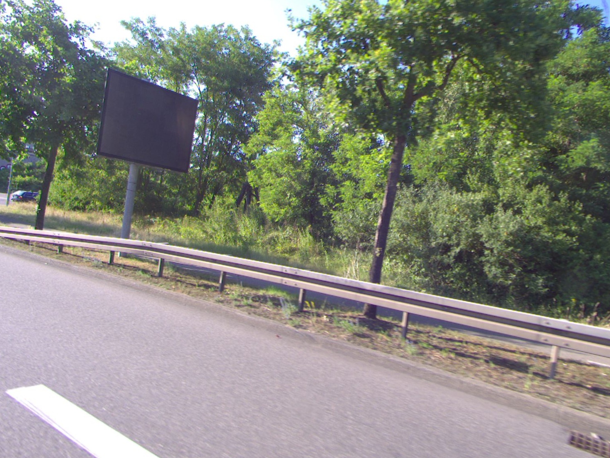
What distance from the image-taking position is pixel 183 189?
33.8 metres

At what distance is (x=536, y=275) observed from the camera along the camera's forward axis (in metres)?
10.4

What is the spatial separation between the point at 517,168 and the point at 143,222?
2390 cm

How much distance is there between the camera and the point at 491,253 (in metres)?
9.60

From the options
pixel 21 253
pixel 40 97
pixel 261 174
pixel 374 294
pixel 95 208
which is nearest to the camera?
pixel 374 294

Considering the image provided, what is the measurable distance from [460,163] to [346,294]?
10.5 metres

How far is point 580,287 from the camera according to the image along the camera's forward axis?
9608 millimetres

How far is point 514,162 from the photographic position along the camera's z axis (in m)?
7.35

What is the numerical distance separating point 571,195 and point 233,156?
71.3 ft

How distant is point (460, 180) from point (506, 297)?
18.6 feet

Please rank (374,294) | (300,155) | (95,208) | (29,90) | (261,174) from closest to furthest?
(374,294) → (29,90) → (300,155) → (261,174) → (95,208)

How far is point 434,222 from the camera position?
11965 mm

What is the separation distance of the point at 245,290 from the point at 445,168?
9.09m

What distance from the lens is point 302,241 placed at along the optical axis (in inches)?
695

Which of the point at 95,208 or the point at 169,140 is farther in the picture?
the point at 95,208

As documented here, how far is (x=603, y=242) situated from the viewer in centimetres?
979

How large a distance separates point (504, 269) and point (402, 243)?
3.25 m

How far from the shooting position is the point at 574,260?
383 inches

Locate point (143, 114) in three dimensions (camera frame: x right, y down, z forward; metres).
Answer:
(-4.27, -2.92, 11.43)

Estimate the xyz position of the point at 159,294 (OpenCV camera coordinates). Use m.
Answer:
(-2.73, 1.20, 7.99)

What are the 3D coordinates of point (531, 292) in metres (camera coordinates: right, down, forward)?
(5.79, 1.55, 10.00)

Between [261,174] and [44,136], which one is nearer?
[44,136]

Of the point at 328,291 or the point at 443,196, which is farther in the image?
the point at 443,196
